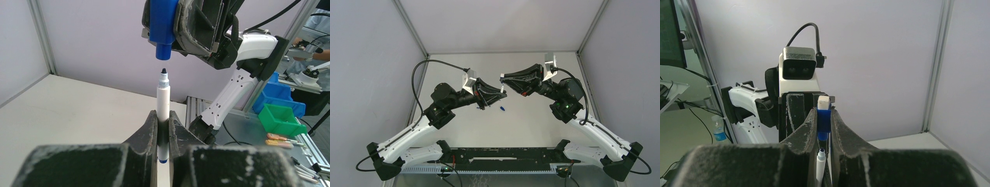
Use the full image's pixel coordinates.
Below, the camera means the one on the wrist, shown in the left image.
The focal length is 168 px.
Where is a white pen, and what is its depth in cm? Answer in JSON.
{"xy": [163, 97], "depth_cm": 11.4}
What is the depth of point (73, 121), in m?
0.636
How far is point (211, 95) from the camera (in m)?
0.854
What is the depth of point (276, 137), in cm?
71.1
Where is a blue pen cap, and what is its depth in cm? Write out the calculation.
Position in the image: (163, 27)
Endpoints: (149, 29), (173, 30)
Size in the image = √((173 − 149)² + (30 − 29)²) = 24 px
True size ≈ 1.2 cm
Distance = focal length × true size ÷ size in the image = 168 × 1.2 ÷ 24 = 8.4 cm
